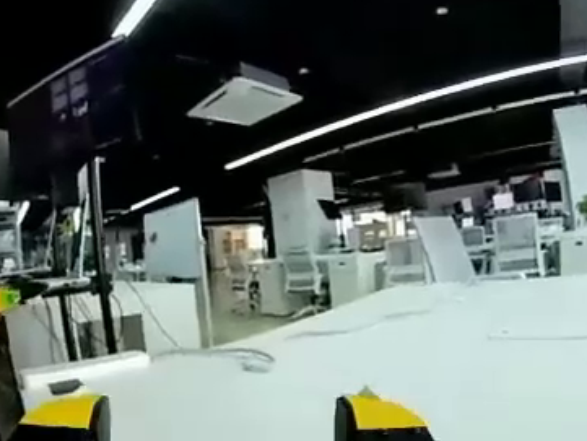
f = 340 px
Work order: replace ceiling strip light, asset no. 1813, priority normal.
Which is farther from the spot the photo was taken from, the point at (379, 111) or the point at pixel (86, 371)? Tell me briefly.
The point at (379, 111), it's more distant.

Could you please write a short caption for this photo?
A gripper's view across a white surface toward chairs and desks under a dark ceiling with bright strip lights.

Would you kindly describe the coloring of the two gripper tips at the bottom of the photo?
The gripper tips are black with bright yellow patches on top.

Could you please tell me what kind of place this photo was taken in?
An open-plan office.

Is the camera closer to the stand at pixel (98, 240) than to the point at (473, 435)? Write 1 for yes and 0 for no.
0

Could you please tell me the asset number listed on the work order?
The asset number on the work order is 1813.

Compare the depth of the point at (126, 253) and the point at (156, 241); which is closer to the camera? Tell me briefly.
The point at (156, 241) is in front.

